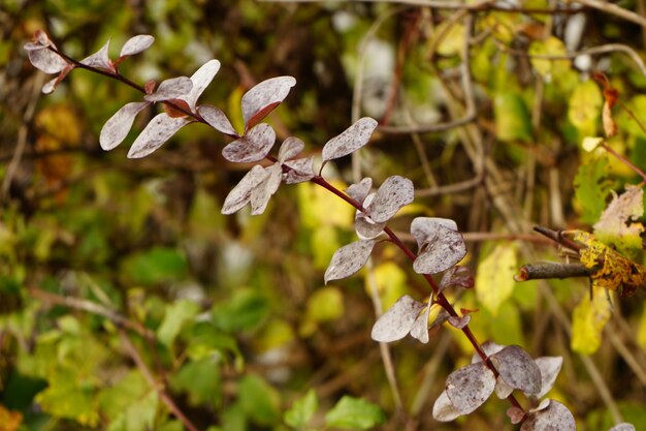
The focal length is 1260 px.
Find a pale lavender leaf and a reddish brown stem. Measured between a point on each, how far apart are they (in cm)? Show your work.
Pale lavender leaf: pixel (156, 134), depth ≈ 45.7 cm
Reddish brown stem: pixel (342, 195), depth ≈ 44.9 cm
Difference across the image ≈ 7.1 cm
Depth difference = 45.7 − 44.9 = 0.8 cm
Straight-line distance = √(difference across the image² + depth difference²) = √(7.1² + 0.8²) = 7.1 cm
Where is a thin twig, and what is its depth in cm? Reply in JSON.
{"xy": [91, 309], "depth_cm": 70.4}
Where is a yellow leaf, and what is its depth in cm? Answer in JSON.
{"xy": [496, 277], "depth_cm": 63.0}
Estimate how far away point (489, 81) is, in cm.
73.8
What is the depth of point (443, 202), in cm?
92.3
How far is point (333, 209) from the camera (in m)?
0.797
